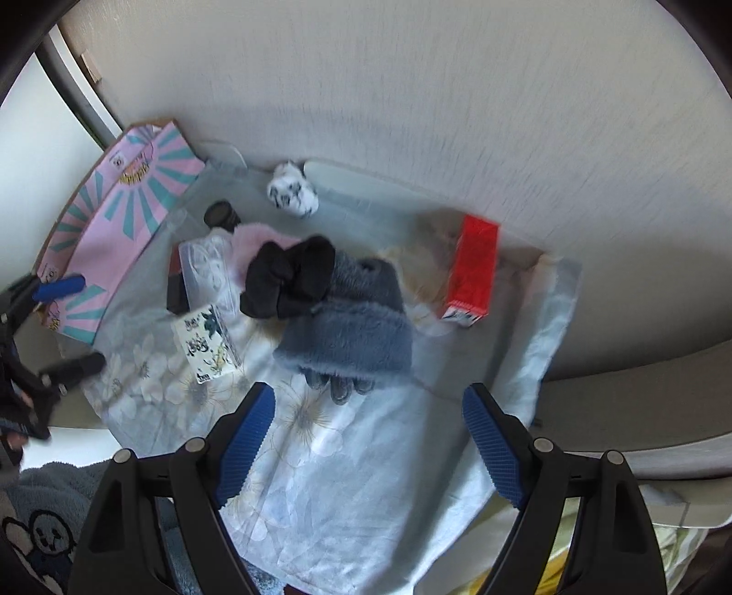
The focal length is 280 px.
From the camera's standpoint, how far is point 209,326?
0.213m

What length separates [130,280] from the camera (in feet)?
0.877

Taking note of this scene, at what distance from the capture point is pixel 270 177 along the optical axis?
309 mm

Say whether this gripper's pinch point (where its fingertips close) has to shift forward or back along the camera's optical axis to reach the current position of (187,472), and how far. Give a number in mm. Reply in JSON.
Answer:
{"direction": "back", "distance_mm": 75}

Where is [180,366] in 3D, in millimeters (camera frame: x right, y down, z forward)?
(-183, 60, 230)

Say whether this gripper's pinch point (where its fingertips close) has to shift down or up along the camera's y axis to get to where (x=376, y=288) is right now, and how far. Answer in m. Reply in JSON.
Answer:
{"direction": "up", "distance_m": 0.049}

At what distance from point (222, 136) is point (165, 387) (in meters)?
0.298

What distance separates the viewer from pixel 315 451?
202mm

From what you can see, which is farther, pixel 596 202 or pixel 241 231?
pixel 241 231

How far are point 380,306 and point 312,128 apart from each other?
0.179 meters

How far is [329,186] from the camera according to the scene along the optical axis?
10.82 inches

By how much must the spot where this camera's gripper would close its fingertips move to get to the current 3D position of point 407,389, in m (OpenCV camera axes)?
(0.033, 0.030, 0.085)

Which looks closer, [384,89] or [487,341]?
[384,89]

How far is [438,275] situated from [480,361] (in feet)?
0.276

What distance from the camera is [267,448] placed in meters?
0.205

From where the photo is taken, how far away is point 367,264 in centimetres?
21.4

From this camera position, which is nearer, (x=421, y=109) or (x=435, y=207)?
(x=421, y=109)

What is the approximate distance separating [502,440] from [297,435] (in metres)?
0.178

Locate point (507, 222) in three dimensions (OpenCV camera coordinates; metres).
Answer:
(0.121, -0.070, 0.208)

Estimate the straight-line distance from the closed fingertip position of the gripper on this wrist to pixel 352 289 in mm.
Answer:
85

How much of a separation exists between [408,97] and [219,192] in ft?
0.868

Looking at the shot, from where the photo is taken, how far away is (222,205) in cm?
26.5

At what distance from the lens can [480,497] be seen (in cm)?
17.4

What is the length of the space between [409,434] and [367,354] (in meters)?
0.078

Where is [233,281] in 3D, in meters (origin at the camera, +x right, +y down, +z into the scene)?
(-0.112, -0.021, 0.220)
